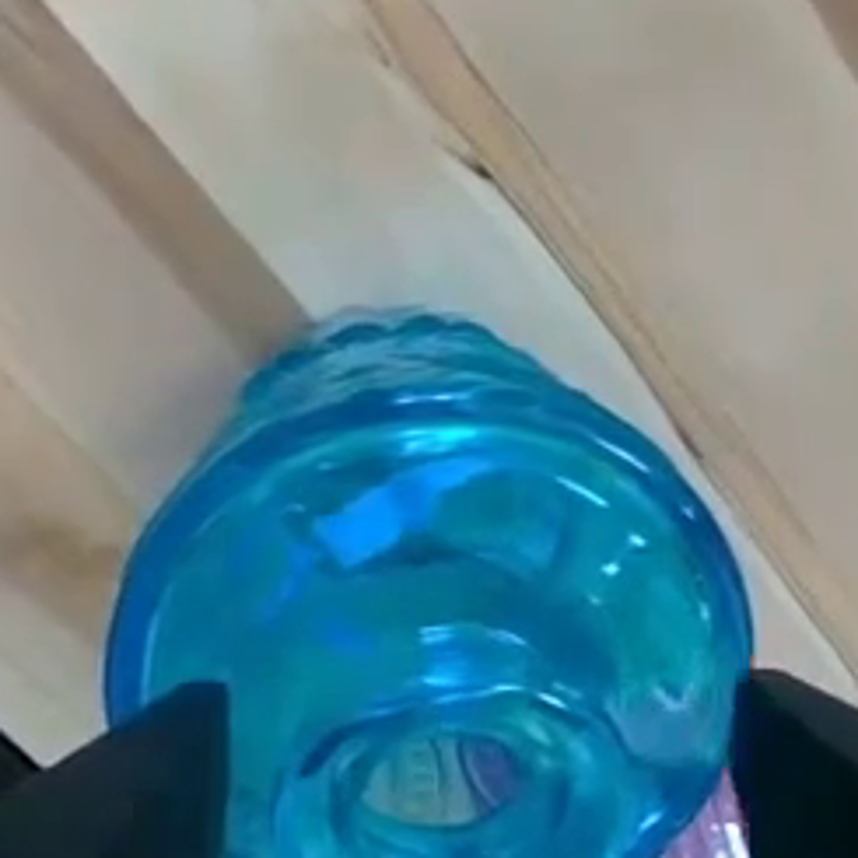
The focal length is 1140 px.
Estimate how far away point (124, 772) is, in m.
0.08
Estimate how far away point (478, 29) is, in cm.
16.8
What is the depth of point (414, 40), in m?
0.17
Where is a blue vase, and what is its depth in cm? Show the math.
Pixel: (432, 558)
Endpoints: (180, 486), (673, 833)
Size in pixels = sqrt((673 - 180)^2 + (833 - 486)^2) = 603 px
Physical size: about 6.2 cm
Distance from the camera = focal length * physical size / size in pixels = 1140 * 6.2 / 603 = 11.7 cm
